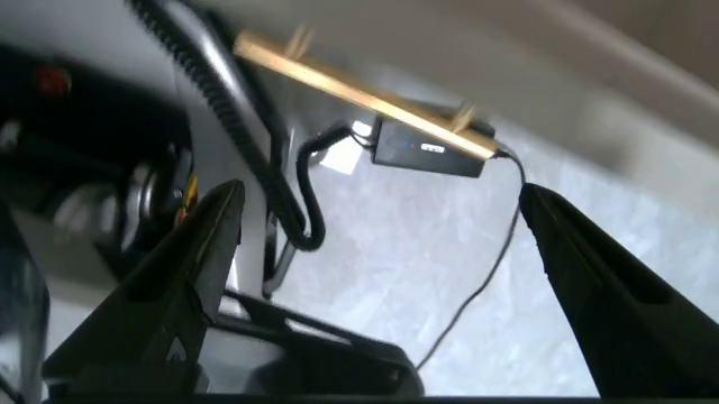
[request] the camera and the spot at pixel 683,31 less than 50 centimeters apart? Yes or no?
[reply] Yes.
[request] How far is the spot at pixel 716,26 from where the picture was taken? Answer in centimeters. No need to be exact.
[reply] Its depth is about 20 centimeters.
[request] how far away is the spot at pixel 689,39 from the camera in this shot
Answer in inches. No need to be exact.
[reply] I'd say 8 inches.
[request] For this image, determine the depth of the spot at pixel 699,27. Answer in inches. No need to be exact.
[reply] The spot at pixel 699,27 sits about 8 inches away.
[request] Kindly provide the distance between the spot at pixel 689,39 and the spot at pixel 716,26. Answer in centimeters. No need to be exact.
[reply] That's roughly 1 centimeter.
